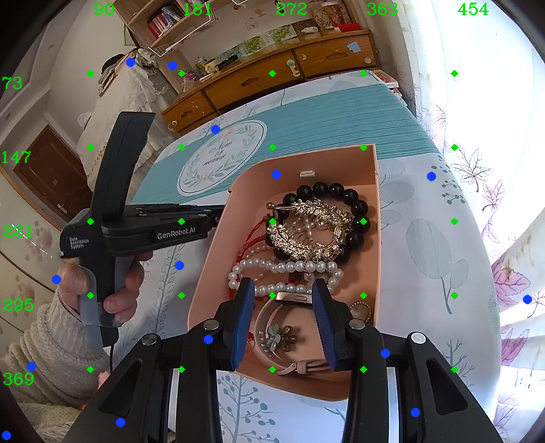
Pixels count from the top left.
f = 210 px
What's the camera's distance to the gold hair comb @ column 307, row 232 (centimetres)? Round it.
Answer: 18 cm
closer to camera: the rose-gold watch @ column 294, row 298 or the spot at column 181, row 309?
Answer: the rose-gold watch @ column 294, row 298
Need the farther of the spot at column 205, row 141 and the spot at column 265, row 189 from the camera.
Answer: the spot at column 205, row 141
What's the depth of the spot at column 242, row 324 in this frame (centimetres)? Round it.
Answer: 8 cm
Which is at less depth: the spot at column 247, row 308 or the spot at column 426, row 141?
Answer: the spot at column 247, row 308
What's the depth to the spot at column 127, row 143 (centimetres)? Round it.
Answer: 10 cm
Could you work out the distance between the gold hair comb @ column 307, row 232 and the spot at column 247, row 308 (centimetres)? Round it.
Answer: 10 cm
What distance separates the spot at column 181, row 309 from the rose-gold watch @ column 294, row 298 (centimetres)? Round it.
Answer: 14 cm
